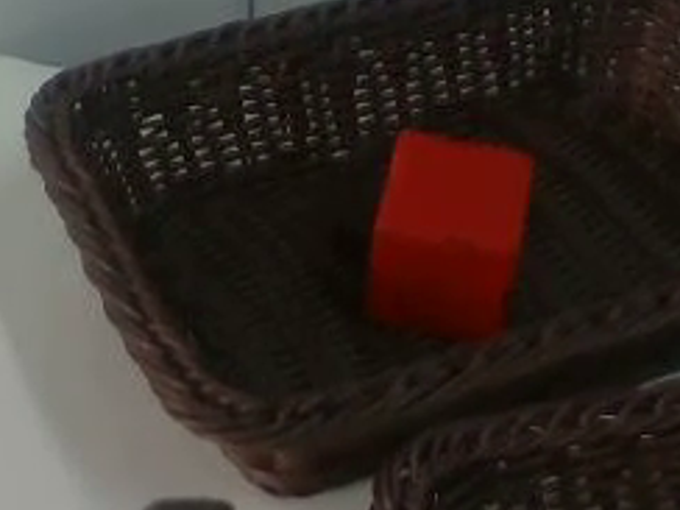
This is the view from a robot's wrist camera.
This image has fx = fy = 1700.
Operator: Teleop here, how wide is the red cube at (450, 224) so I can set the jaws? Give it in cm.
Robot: Around 4.7 cm.
